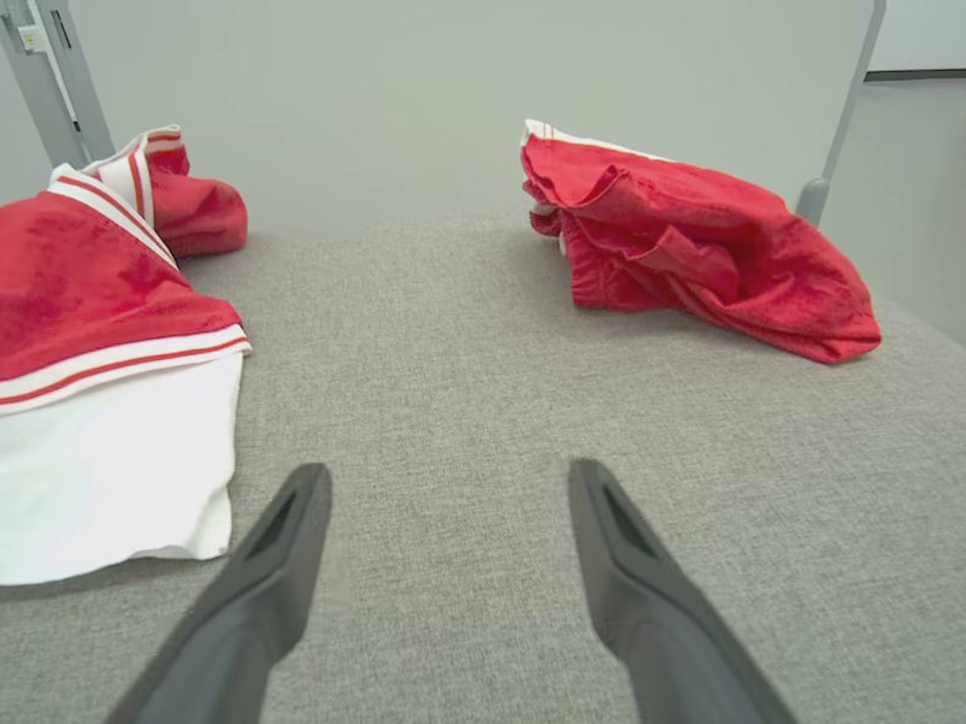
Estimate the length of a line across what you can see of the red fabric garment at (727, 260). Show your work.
Real size ≈ 18.3 cm
Edges: (534, 207), (868, 300)
Apparent size = √((868 − 534)² + (300 − 207)²) = 347 px
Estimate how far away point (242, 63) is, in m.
0.663
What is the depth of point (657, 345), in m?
0.289
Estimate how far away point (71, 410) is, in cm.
23.8
